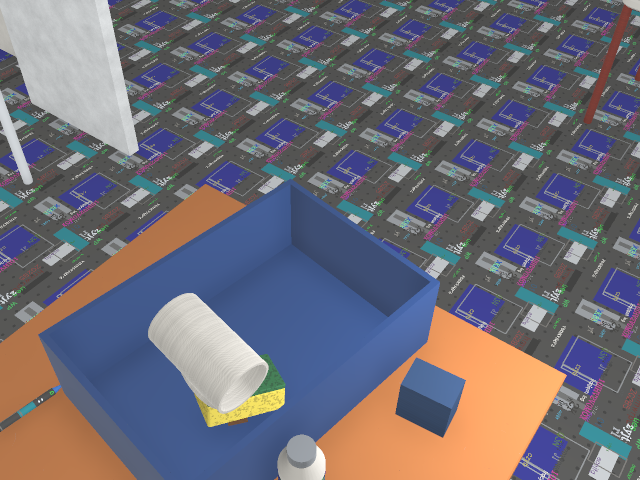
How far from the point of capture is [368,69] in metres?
2.629

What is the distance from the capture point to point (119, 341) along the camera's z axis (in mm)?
862

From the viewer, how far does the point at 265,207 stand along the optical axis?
3.068 feet

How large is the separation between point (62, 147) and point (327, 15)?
49.43 inches

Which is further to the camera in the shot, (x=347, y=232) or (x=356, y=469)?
(x=347, y=232)

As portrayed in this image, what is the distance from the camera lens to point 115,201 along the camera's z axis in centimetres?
209.3

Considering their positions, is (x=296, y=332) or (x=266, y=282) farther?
(x=266, y=282)

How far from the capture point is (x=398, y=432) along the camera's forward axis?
32.42 inches

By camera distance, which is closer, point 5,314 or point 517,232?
point 5,314

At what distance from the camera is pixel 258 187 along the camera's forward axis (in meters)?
2.149

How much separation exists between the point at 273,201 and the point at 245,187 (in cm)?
122.3

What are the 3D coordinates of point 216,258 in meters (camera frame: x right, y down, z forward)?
(-0.136, 0.024, 0.916)

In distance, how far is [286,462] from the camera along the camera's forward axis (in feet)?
2.313

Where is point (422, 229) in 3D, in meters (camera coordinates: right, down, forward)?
(0.299, -0.031, 2.034)

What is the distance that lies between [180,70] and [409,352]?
78.13 inches

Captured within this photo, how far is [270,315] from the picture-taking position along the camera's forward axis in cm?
93.8

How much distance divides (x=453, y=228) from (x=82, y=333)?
4.623 ft
